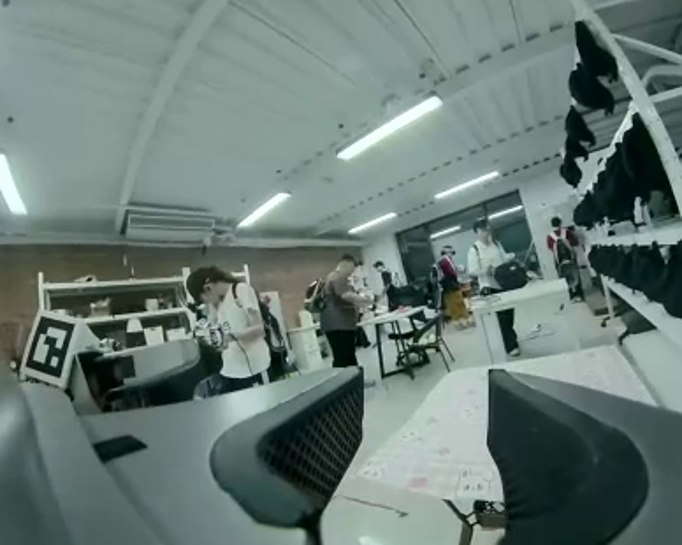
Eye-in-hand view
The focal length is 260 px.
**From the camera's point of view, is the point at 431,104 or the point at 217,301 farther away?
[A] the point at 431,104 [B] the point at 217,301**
A

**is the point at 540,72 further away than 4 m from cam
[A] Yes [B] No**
B

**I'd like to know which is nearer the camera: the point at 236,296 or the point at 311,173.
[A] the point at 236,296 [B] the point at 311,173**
A

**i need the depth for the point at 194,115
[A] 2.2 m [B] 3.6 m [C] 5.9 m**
A

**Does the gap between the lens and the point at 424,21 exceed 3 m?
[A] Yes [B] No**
B

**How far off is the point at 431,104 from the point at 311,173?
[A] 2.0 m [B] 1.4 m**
A

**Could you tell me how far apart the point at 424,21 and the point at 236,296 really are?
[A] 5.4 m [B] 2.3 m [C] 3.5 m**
B

